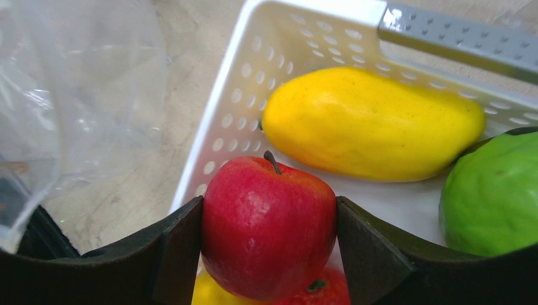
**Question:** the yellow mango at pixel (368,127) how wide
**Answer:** Roughly 0.06 meters.

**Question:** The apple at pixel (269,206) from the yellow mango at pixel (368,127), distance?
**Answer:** Roughly 0.07 meters.

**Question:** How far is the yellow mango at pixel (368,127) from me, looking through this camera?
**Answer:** Roughly 0.14 meters.

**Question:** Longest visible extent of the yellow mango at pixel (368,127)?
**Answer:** Roughly 0.11 meters.

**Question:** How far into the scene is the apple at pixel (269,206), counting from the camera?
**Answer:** Roughly 0.11 meters.

